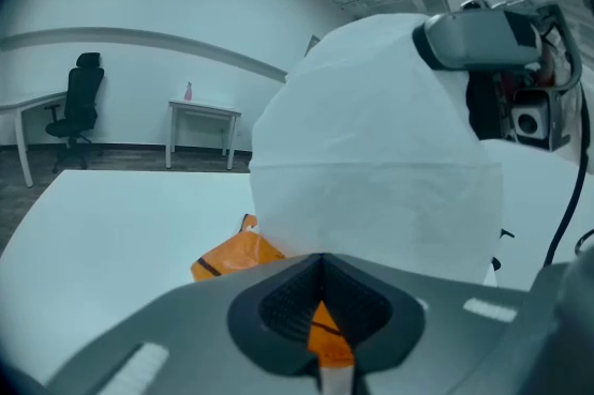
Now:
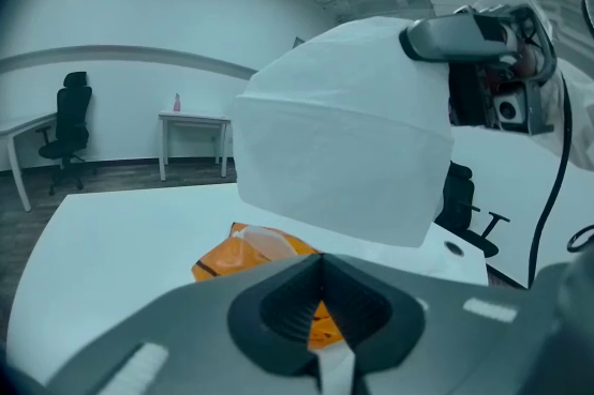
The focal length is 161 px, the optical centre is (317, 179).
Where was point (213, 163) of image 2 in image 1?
[220, 154]
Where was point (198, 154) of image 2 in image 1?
[206, 145]
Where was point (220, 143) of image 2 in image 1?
[228, 136]
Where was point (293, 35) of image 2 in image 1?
[309, 34]
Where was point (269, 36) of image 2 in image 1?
[286, 33]
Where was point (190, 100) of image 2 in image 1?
[202, 89]
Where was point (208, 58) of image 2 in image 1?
[224, 49]
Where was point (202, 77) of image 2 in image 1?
[216, 68]
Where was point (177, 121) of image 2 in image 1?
[187, 110]
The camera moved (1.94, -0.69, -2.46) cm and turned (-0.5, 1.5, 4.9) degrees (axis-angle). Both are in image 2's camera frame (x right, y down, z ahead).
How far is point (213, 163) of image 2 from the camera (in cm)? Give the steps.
Same point in image 1: (220, 154)
Lens distortion: too large to triangulate
Depth by eye ~ 195.7 cm
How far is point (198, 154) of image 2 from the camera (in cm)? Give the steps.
Same point in image 1: (206, 145)
Lens distortion: too large to triangulate
Depth by eye ~ 181.4 cm
